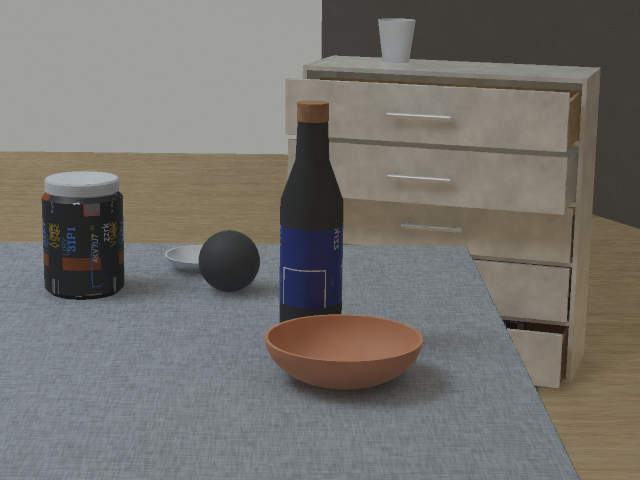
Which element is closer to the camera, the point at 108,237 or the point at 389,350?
the point at 389,350

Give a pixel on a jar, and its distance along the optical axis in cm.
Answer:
(83, 235), 146.7 cm

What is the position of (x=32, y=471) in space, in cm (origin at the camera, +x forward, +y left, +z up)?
(103.6, 21.2, -17.1)

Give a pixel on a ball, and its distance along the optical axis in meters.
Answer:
(229, 261), 1.491 meters

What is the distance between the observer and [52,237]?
1.48m

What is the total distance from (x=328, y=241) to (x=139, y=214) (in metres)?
3.52

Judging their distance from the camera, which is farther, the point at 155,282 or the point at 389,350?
the point at 155,282

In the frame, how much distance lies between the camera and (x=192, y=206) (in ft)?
16.14

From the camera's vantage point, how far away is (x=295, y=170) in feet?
4.31

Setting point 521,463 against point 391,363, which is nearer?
point 521,463

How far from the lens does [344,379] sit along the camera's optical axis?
1185 millimetres

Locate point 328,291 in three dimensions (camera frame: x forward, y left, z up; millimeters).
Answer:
(1325, -8, -49)

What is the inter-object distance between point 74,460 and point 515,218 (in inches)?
83.01

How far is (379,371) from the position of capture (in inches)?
46.70

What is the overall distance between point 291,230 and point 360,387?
7.24 inches

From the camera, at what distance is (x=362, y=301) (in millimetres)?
1497

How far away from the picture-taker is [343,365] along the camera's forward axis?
1175 mm

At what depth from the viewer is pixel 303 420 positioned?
1.15 metres

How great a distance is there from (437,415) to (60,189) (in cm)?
51.4
